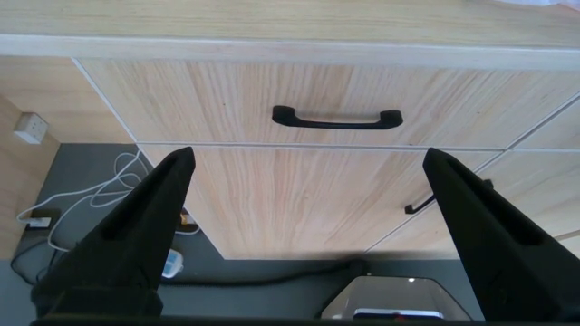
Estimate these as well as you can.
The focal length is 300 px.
the spot at pixel (52, 25)/the spot at pixel (355, 103) closer to camera: spot at pixel (52, 25)
depth reading for the spot at pixel (102, 55) (cm): 22.4
deeper object, the spot at pixel (292, 129) vs the spot at pixel (293, 241): spot at pixel (293, 241)
estimated depth of the spot at pixel (162, 126) (cm): 30.7
the spot at pixel (432, 27) depth (cm): 22.6
Euclidean distance the spot at pixel (292, 129) to the spot at pixel (355, 103) (cm): 7.0
direct distance the spot at pixel (52, 25)–the spot at pixel (432, 27) (cm): 27.5
the spot at pixel (293, 241) to the spot at pixel (162, 126) straight line (cm): 51.1
